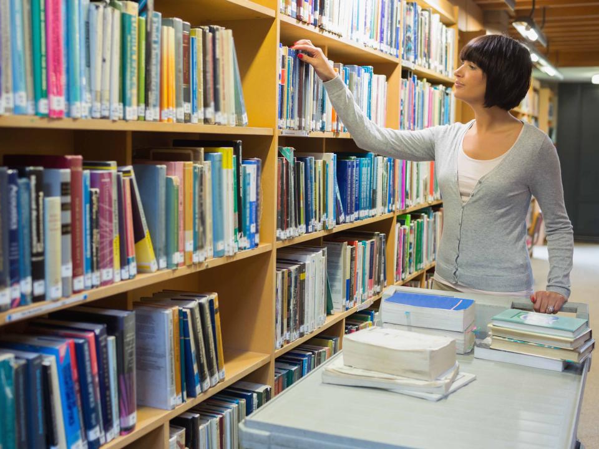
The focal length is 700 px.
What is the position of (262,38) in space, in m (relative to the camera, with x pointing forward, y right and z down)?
(2.47, -0.13, -0.65)

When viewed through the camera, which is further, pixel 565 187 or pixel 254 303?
pixel 565 187

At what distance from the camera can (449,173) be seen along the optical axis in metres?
2.45

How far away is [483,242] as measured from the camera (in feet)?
7.88

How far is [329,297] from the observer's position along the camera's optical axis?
3179 mm

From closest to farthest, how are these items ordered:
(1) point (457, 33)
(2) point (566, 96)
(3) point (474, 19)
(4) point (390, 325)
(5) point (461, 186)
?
(4) point (390, 325)
(5) point (461, 186)
(1) point (457, 33)
(3) point (474, 19)
(2) point (566, 96)

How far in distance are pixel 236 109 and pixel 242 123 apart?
53 millimetres

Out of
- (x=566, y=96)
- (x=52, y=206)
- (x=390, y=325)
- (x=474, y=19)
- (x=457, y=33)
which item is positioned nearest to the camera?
(x=52, y=206)

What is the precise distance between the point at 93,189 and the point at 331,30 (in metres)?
1.62

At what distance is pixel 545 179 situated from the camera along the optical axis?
2326mm

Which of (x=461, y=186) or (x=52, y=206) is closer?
(x=52, y=206)

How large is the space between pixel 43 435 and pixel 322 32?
6.41ft

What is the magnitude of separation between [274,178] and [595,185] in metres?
11.3

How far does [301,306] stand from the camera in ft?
9.23

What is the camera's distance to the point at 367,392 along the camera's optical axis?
5.33 ft

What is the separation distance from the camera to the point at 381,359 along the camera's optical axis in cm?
165

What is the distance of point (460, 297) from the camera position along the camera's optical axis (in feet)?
7.11

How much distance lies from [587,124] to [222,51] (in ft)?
37.9

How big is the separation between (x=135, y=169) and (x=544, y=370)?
1200 millimetres

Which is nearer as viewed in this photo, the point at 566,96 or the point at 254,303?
the point at 254,303

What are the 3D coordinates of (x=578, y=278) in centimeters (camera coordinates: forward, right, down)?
(838, 331, 64)

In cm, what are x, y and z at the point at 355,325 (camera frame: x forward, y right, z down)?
(352, 28, 51)

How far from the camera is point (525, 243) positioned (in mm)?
2531
